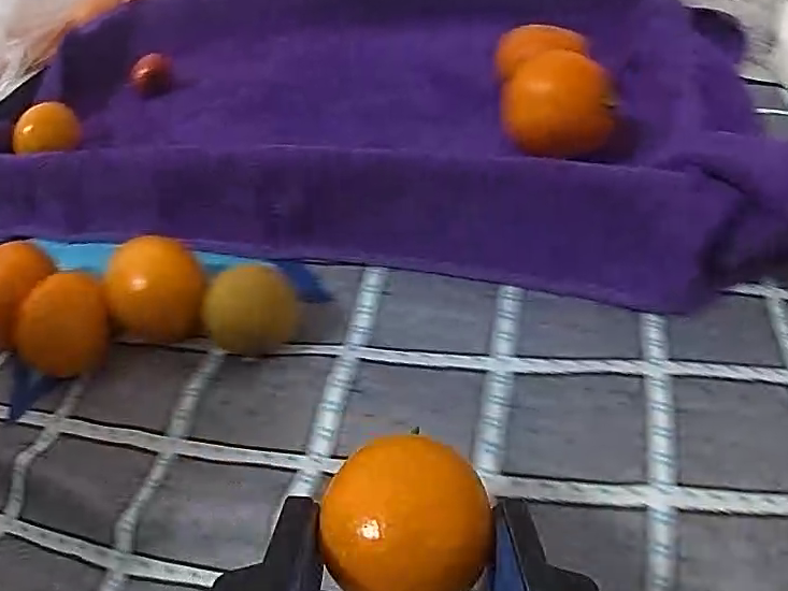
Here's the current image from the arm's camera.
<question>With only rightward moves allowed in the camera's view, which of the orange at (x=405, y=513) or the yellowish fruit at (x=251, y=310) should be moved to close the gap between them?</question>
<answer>the yellowish fruit</answer>
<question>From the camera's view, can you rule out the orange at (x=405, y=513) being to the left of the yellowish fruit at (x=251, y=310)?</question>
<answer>yes</answer>
